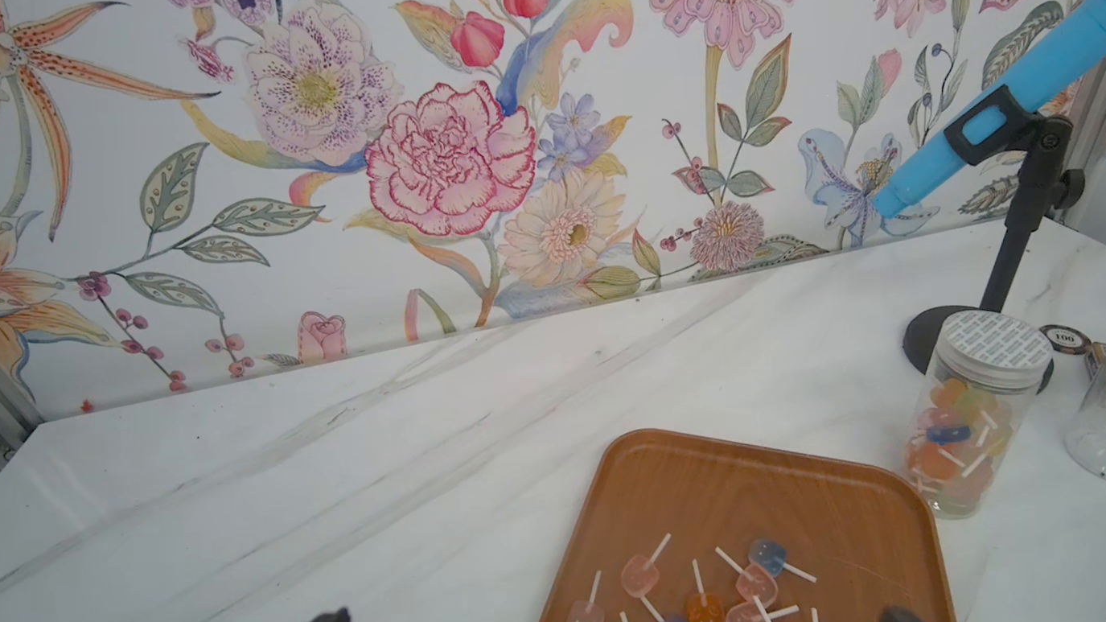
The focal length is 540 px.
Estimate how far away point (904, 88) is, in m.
0.603
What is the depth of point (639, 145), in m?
0.544
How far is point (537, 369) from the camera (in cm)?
50.5
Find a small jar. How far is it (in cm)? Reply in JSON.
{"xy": [989, 361], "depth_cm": 29.5}
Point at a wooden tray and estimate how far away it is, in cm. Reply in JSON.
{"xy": [716, 492], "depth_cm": 38.1}
